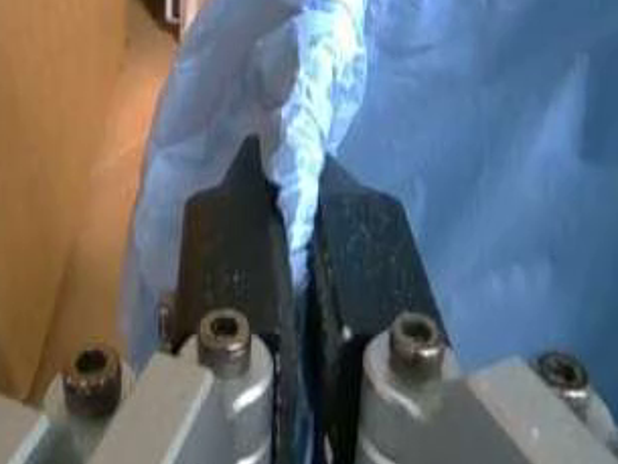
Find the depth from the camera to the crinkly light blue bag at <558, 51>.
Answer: Around 20.9 cm.
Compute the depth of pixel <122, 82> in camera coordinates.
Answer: The camera is 63.0 cm from pixel <122, 82>.
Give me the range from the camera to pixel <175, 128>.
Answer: It's roughly 13.9 cm from the lens.
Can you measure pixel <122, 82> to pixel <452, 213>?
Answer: roughly 46.7 cm
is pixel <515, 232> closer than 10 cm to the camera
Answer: No
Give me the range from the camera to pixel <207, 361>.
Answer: About 8.7 cm from the camera.
